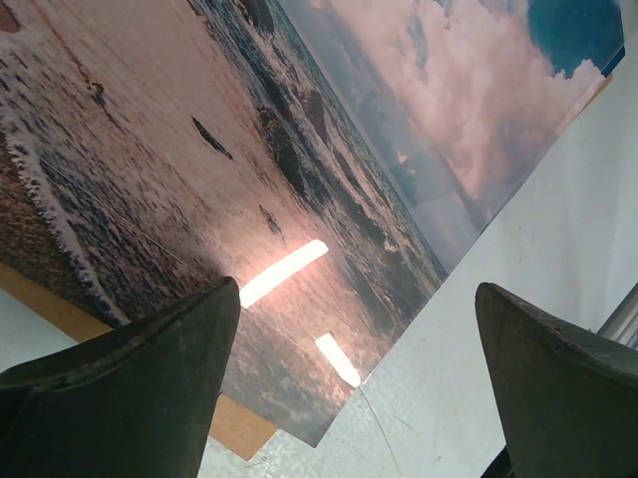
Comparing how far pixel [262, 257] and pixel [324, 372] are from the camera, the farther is pixel [324, 372].
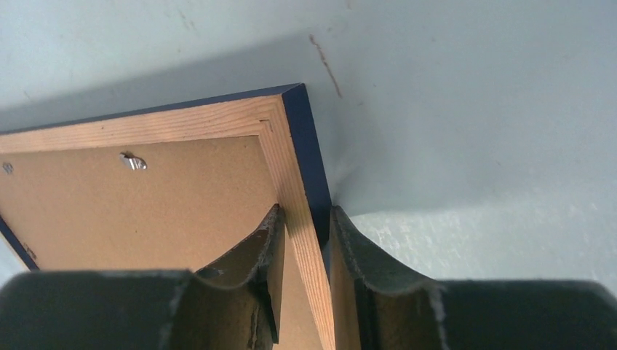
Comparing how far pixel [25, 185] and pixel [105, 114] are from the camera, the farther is pixel [25, 185].
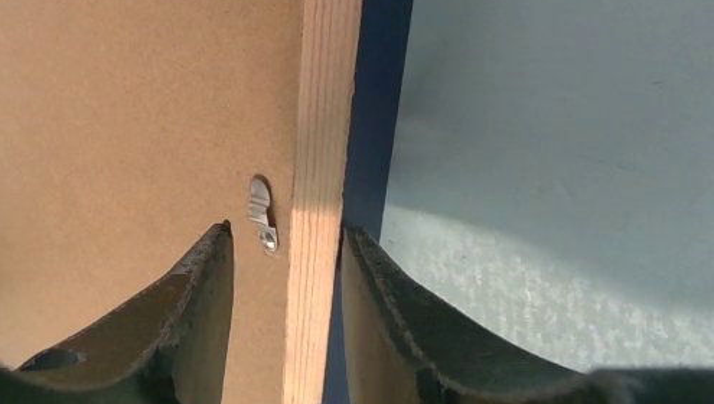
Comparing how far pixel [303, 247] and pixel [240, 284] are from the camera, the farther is pixel [240, 284].
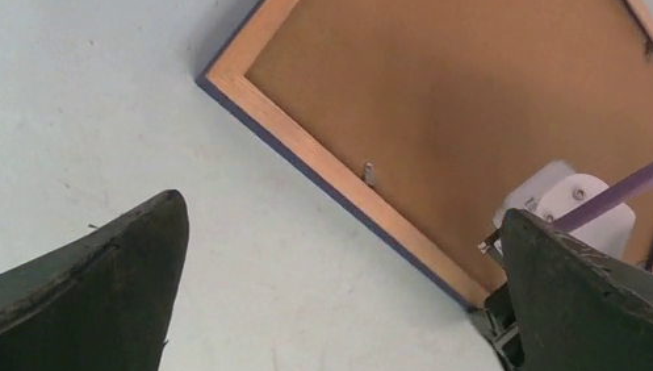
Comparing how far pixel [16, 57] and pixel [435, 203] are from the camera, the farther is pixel [435, 203].
